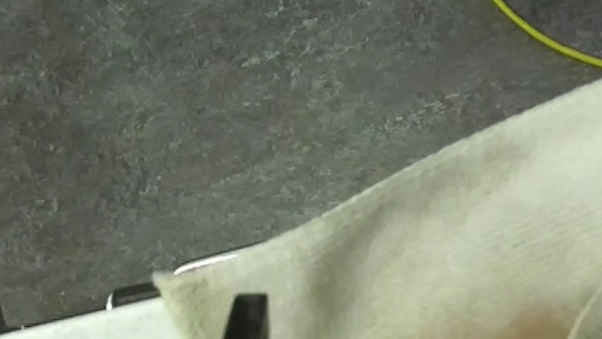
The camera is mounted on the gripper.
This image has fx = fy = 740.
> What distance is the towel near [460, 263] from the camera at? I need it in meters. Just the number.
0.212
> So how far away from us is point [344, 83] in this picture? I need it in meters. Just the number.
1.195
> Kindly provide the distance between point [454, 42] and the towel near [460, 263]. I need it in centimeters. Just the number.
96.0
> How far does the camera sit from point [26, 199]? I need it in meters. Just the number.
1.430
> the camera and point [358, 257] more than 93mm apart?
yes
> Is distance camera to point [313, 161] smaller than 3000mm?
yes
